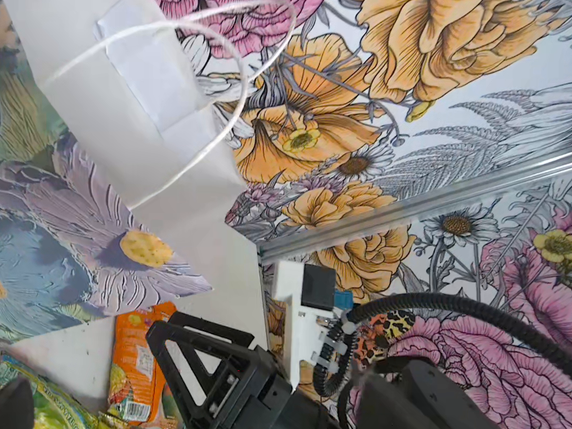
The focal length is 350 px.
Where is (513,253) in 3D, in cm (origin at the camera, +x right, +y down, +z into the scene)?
(40.6, 6.5, 78.5)

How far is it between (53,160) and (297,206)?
26.28 inches

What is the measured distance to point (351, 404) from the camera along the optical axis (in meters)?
0.30

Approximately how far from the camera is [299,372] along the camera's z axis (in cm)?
26.9

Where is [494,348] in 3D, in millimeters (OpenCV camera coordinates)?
(352, 220, 740)

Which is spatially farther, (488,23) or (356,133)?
(356,133)

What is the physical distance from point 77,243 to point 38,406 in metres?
0.20

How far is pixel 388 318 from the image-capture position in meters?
0.83

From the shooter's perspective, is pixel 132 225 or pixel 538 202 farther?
pixel 538 202

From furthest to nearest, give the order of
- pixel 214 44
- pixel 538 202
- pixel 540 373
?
pixel 538 202 → pixel 540 373 → pixel 214 44

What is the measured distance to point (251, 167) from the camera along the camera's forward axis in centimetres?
66.4

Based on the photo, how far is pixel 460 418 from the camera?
253mm

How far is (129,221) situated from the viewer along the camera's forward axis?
16.7cm

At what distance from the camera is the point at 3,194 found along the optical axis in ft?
0.55

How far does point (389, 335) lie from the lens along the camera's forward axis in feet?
2.69

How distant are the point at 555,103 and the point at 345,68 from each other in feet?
1.20

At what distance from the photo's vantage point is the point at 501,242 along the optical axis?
797 mm

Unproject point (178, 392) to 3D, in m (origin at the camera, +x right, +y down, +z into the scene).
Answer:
(-0.079, 0.121, 0.249)

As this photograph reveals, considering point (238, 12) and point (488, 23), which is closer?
point (238, 12)

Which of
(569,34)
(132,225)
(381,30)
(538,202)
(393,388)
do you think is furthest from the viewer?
(538,202)

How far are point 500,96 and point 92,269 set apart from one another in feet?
2.09

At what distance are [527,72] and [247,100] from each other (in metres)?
0.40

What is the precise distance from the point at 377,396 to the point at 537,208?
817 millimetres
